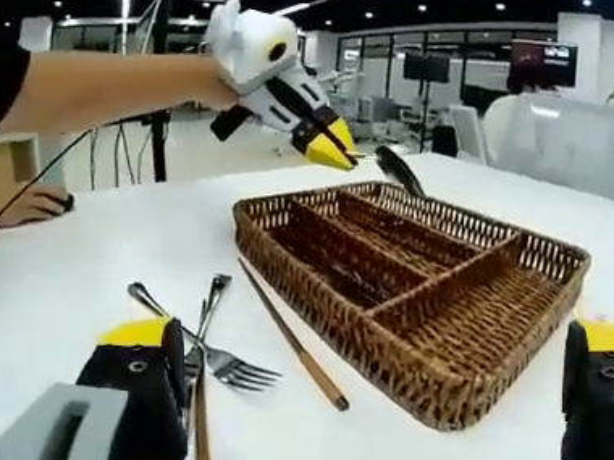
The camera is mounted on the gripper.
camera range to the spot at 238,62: 10.9 inches.
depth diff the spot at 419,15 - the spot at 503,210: 163.3 inches.
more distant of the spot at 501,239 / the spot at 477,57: The spot at 477,57.
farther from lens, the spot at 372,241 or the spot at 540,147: The spot at 540,147.
